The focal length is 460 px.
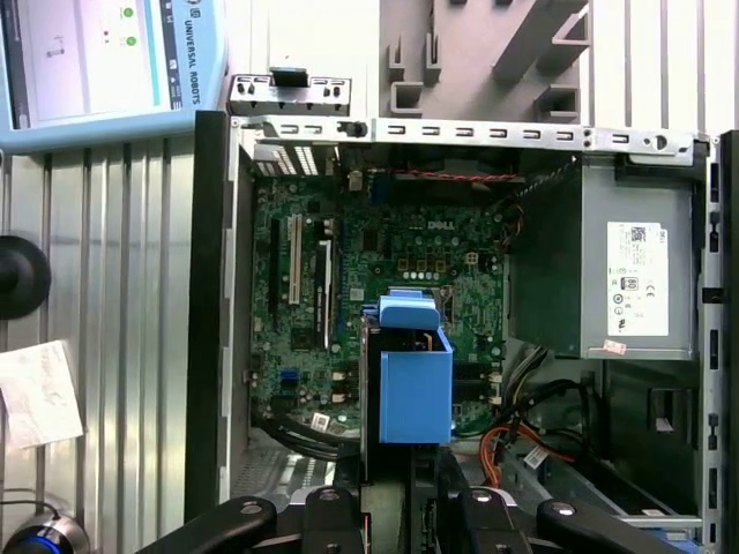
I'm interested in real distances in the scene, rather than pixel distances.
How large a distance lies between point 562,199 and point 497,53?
0.215 m

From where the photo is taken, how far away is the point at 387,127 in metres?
0.293

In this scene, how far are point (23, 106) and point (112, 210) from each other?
0.120 metres

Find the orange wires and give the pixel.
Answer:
(486, 451)

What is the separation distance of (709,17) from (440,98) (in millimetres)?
306

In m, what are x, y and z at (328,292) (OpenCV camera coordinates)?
(-0.034, 0.008, 0.372)

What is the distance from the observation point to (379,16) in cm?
46.5

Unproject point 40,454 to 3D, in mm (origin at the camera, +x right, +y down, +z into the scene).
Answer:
(-326, 170, 447)

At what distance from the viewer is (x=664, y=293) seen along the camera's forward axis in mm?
310

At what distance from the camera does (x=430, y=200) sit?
0.382 m

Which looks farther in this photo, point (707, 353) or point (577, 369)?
point (577, 369)

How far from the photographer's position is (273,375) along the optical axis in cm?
43.9

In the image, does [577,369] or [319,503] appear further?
[577,369]

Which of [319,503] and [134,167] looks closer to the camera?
[319,503]

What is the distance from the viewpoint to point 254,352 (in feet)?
1.438

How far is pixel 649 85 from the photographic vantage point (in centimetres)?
47.8

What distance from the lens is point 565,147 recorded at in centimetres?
29.5

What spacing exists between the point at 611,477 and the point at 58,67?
62.7 centimetres
